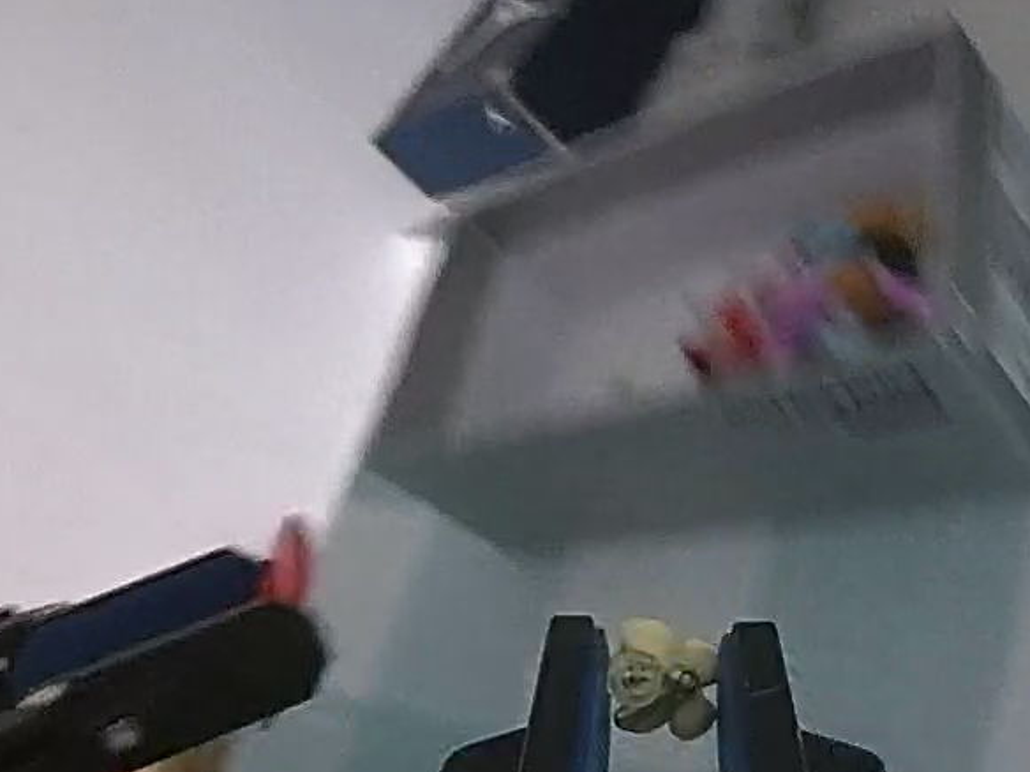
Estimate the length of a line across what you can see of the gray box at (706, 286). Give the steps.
Actual span ≈ 11.3 cm
Opposite edges: (685, 121), (736, 521)
Span in pixels = sqrt((736 - 685)^2 + (521 - 121)^2) = 403 px
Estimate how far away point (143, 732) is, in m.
0.147
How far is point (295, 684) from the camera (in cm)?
16.8
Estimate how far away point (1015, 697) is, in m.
0.213
